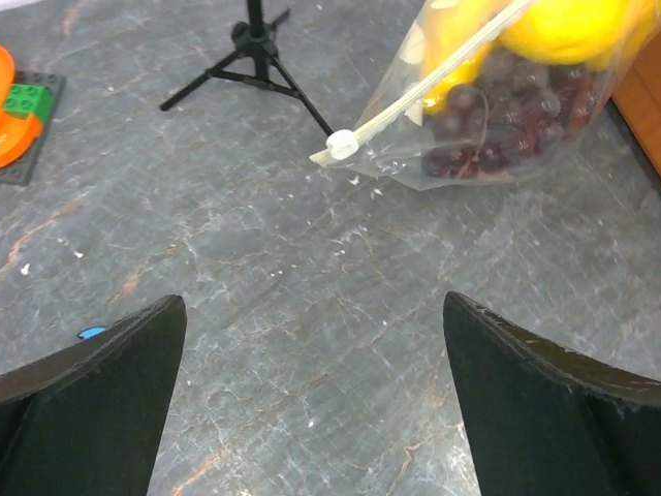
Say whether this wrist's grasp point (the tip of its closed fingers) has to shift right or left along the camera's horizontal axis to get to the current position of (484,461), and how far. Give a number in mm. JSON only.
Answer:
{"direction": "right", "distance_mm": 45}

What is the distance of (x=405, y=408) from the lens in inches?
14.66

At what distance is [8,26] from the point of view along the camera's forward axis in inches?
19.09

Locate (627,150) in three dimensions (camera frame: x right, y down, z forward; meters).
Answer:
(0.314, -0.103, 0.477)

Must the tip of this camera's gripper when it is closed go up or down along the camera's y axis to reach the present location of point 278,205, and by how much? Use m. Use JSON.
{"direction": "up", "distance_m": 0.060}

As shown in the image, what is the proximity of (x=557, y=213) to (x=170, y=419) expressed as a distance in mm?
403

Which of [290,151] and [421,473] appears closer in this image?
[421,473]

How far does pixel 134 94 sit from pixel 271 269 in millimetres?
243

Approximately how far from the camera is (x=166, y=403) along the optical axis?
0.127m

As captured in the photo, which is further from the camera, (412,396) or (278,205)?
(278,205)

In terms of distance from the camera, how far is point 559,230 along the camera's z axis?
1.439 feet

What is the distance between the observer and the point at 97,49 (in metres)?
0.481

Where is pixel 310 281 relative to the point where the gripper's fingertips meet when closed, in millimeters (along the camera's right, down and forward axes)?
(-13, 11, 256)

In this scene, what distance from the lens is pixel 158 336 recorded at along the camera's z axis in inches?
4.77

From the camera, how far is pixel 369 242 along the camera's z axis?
0.422 metres

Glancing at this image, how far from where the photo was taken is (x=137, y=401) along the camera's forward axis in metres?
0.107

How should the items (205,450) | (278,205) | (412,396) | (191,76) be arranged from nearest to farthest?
(205,450) → (412,396) → (278,205) → (191,76)

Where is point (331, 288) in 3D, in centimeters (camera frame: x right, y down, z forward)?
(0.0, 3.7, 40.4)

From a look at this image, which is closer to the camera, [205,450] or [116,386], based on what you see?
[116,386]

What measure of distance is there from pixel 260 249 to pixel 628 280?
1.139ft

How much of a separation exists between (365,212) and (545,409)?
354 mm

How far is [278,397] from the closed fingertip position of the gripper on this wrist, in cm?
24.6

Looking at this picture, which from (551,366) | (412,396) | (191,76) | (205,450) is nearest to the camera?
(551,366)

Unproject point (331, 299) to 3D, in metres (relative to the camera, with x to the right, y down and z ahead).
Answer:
(0.000, 0.046, 0.401)

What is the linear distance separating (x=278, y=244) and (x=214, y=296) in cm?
7.5

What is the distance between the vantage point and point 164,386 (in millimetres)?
127

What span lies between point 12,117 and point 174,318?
0.407 meters
